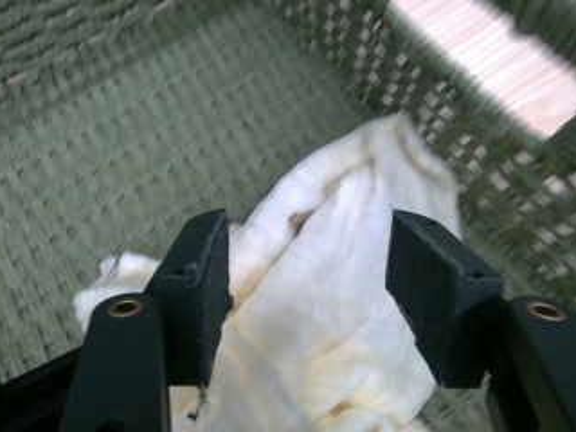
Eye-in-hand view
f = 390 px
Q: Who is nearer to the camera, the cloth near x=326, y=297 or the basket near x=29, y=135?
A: The cloth, it seems.
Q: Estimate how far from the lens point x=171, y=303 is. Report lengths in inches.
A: Its depth is about 2.8 inches.
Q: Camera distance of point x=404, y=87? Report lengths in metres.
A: It's about 0.177 metres away.
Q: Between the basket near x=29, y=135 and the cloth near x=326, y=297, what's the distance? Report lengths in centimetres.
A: It comes to 20.4 centimetres.
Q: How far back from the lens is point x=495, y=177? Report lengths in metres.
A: About 0.160 metres.
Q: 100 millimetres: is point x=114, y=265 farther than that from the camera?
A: Yes
